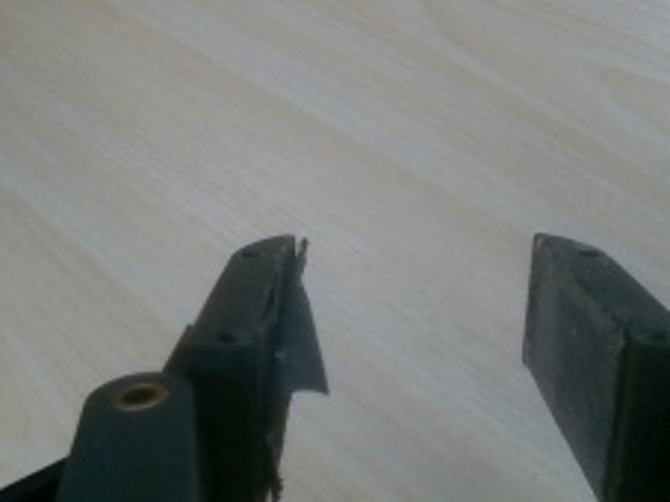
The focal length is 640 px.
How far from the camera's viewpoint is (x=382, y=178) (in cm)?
20.1

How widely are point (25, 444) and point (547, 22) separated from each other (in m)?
0.21

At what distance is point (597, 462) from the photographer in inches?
3.08

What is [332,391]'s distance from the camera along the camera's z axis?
0.17m

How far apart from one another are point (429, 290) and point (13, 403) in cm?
12.4

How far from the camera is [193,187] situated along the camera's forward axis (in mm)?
212

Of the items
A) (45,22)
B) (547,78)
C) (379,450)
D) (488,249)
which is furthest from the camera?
(45,22)

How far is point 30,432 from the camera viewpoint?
0.600 feet

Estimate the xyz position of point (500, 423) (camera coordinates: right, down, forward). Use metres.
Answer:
(0.042, 0.044, 0.162)

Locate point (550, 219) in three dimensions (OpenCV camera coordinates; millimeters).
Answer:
(63, -9, 185)

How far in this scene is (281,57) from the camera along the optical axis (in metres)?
0.23

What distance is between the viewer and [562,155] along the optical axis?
0.19 meters

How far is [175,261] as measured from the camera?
201 millimetres

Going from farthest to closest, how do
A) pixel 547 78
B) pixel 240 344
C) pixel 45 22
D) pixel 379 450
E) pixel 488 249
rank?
pixel 45 22
pixel 547 78
pixel 488 249
pixel 379 450
pixel 240 344

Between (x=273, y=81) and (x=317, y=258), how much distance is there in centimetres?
7.4

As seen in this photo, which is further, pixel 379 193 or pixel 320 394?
pixel 379 193

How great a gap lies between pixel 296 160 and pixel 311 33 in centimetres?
5.7

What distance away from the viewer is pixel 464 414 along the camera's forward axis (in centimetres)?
16.4

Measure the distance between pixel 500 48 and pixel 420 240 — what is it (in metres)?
0.08

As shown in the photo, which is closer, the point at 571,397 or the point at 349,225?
the point at 571,397

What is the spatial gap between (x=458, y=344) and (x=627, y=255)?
0.05m

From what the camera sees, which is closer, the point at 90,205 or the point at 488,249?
the point at 488,249

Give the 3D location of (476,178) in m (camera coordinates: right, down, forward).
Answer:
(0.044, -0.022, 0.195)
